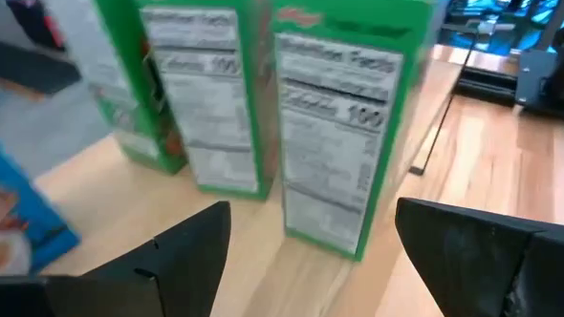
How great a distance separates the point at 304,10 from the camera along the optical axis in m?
0.083

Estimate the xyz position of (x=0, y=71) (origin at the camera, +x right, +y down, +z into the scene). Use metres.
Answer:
(-2.434, -0.756, 2.665)

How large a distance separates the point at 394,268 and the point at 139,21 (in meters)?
0.295

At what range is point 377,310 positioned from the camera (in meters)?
0.276

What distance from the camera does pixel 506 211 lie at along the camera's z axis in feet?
1.135

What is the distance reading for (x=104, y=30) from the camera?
137mm

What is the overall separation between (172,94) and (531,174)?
1.451 ft

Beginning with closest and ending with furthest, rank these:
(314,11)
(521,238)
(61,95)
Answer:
(521,238) → (314,11) → (61,95)

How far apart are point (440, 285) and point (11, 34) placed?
4096 millimetres

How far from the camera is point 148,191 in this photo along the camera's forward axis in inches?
7.59

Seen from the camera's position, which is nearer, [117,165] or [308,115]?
[308,115]

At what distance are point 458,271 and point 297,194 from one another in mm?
73

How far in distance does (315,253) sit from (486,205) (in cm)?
29.6

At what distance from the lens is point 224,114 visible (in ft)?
0.462

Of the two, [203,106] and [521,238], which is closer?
[521,238]

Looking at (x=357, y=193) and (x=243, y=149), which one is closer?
(x=357, y=193)

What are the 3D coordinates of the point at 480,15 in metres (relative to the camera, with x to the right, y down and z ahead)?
(1.708, -1.231, 2.632)

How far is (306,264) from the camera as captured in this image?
0.494ft

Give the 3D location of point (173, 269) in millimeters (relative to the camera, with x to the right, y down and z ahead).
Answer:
(-23, 24, 65)

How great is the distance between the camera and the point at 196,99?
0.138m

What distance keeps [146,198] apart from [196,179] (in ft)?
0.117

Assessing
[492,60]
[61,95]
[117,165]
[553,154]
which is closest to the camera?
[117,165]

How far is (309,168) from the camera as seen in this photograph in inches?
4.80
